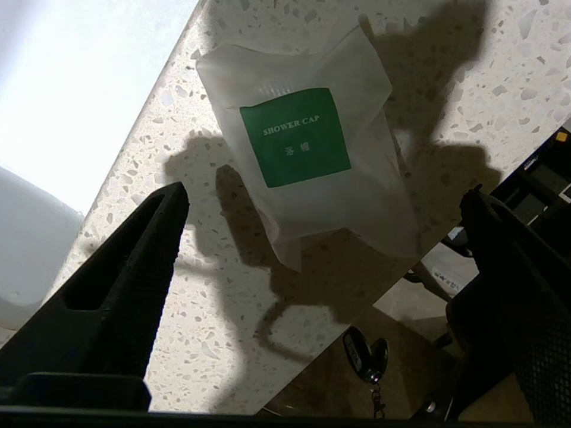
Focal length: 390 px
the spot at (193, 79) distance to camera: 138 mm.
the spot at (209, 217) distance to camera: 164 mm.
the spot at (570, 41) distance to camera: 126 mm.
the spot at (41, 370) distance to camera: 69 mm.
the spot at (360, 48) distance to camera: 113 mm.
